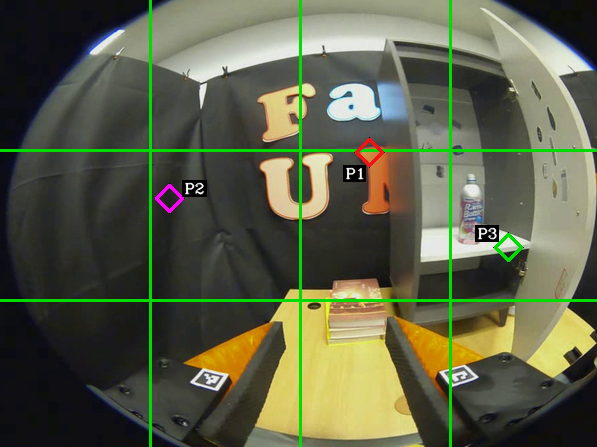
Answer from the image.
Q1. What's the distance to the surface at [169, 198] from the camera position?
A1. 77.5 centimetres from the camera.

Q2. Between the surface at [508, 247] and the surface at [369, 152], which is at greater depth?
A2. The surface at [369, 152], by depth.

